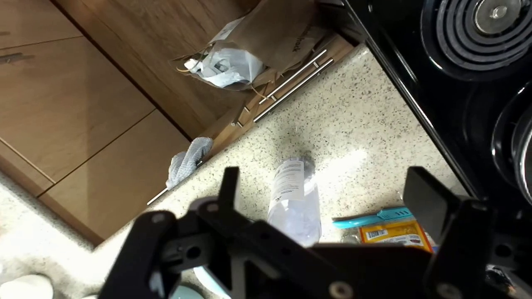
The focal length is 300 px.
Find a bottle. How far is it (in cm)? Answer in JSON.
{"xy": [294, 202], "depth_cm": 44.4}
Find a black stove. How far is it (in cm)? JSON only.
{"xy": [449, 45], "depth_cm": 42.4}
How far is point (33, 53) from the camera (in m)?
1.00
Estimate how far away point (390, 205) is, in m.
0.61
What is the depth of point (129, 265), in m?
0.09
